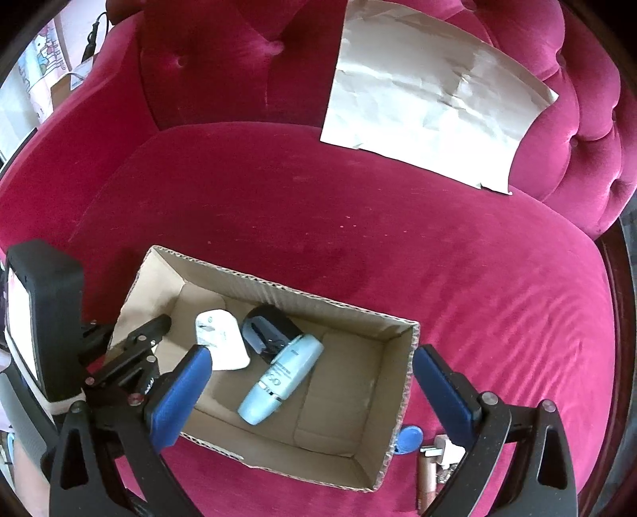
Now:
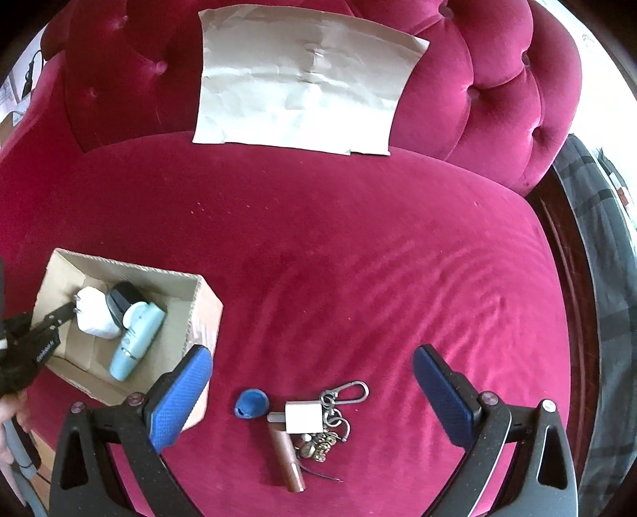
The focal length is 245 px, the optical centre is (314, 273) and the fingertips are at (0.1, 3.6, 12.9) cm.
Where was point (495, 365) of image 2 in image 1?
[568, 400]
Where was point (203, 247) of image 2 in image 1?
[362, 271]
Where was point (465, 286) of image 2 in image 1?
[561, 330]
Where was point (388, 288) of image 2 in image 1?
[517, 330]
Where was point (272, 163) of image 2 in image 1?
[418, 185]
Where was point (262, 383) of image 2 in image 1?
[419, 419]
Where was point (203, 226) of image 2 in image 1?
[358, 246]
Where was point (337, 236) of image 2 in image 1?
[485, 276]
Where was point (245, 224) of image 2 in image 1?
[404, 250]
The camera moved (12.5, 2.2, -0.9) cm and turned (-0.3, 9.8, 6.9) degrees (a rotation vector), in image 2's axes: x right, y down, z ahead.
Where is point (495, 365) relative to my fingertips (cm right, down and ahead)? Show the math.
Match in image 1: (568, 400)
Lens distortion: too large to triangulate
Depth by eye ≈ 22.8 cm
Right of the camera ≈ 22.6 cm
Down from the camera ≈ 11.5 cm
From the fingertips = (right, down, depth) − fingertips = (22.6, 11.5, 22.8) − (0.1, 3.6, 12.9) = (22.5, 7.9, 9.9) cm
Would closing now pinch that exact spot? no
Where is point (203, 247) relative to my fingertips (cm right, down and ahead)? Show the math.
Match in image 1: (362, 271)
Lens distortion: too large to triangulate
Depth by eye ≈ 24.5 cm
Right of the camera ≈ -12.1 cm
Down from the camera ≈ -2.8 cm
From the fingertips = (right, down, depth) − fingertips = (-12.1, -2.8, 24.5) − (0.1, 3.6, 12.9) = (-12.2, -6.4, 11.6) cm
Would closing now pinch that exact spot? no
